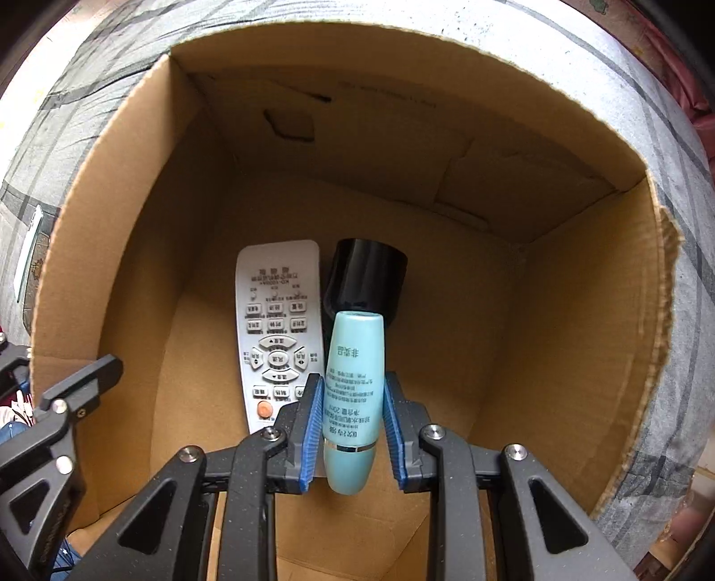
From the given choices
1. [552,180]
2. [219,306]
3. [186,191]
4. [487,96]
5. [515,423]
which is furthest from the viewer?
[219,306]

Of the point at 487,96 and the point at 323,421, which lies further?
the point at 323,421

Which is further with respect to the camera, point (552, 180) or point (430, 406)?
point (430, 406)

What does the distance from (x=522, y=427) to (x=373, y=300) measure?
9.2 cm

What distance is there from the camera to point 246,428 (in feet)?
0.51

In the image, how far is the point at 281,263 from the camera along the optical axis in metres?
0.14

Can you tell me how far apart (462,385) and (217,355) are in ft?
0.50

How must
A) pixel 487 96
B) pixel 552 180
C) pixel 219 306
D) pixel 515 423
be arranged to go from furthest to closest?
pixel 219 306 > pixel 515 423 > pixel 552 180 > pixel 487 96

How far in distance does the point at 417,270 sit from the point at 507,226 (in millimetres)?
62

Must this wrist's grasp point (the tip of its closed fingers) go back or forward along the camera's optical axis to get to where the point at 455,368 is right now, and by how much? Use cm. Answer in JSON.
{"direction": "forward", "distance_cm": 2.1}

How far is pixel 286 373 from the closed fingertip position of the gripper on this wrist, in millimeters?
36

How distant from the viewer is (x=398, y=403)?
9.7cm

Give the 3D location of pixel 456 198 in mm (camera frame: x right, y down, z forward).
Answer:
(57, -61, 135)

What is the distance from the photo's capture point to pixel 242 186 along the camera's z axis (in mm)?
163

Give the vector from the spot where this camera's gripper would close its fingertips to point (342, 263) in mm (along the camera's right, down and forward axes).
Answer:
(-6, -58, 2)

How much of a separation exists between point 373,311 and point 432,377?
5.8cm

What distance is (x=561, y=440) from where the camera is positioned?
6.8cm

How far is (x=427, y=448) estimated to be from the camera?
0.245ft

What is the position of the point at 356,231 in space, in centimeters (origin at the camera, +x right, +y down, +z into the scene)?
(0.3, -4.6, 15.8)

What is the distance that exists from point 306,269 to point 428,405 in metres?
0.10

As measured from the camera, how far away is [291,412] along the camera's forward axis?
0.10 m

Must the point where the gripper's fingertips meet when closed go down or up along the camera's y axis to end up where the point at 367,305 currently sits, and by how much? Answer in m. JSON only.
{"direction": "up", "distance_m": 0.039}

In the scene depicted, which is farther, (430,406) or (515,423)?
(430,406)

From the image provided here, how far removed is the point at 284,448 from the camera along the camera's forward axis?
77 millimetres

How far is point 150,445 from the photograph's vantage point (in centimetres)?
15.4

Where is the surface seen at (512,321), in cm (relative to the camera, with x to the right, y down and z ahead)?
(9.5, 0.7, 14.4)

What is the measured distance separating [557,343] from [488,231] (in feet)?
0.28
